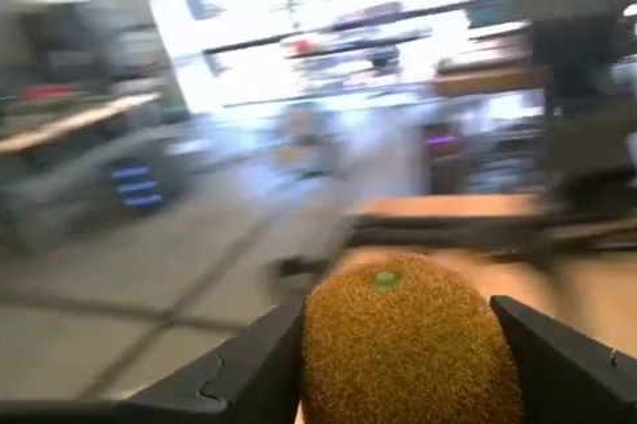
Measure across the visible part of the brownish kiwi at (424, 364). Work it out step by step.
Physical span ≈ 4.3 cm
Edge pixels: (303, 364), (513, 364)
Apparent span = 513 − 303 = 210 px
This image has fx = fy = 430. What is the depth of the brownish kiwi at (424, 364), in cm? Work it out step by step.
Distance = focal length × physical span / apparent span = 430 × 4.3 / 210 = 8.8 cm
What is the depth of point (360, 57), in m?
3.813
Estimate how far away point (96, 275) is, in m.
2.752
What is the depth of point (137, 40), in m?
3.634
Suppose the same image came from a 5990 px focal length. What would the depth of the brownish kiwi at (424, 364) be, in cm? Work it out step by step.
Distance = focal length × physical span / apparent span = 5990 × 4.3 / 210 = 122.7 cm
